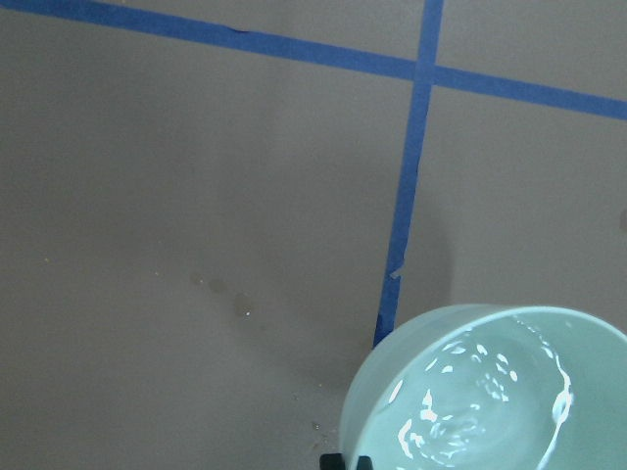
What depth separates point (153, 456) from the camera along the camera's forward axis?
238 mm

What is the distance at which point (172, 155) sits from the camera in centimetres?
22.1

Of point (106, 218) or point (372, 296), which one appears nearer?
point (106, 218)

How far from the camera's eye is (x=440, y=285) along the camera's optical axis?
24.8cm

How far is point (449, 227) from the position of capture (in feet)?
0.801

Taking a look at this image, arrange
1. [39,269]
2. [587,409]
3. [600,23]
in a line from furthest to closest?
[600,23] > [39,269] > [587,409]

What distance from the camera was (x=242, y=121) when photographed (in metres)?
0.223

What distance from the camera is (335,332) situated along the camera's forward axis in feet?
0.795

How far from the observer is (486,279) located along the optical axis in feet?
0.823

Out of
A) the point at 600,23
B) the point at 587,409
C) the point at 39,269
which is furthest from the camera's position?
the point at 600,23

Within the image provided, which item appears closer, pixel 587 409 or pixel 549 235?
pixel 587 409

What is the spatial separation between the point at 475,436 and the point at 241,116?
0.188 meters

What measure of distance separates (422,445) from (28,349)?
19.5cm

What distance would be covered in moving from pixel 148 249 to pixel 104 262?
0.022m

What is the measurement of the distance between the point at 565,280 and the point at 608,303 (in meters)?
0.032

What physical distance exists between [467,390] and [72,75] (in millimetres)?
234

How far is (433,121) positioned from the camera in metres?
0.236

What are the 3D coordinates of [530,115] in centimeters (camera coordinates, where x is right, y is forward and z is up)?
(11.6, 24.2, 6.5)

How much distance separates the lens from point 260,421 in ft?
0.797

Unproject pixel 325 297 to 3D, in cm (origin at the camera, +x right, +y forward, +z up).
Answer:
(0.6, 23.9, -3.2)

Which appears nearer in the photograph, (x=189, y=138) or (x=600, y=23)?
(x=189, y=138)

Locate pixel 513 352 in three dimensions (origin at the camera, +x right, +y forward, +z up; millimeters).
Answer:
(91, 206, -53)

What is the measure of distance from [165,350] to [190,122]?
4.51 inches
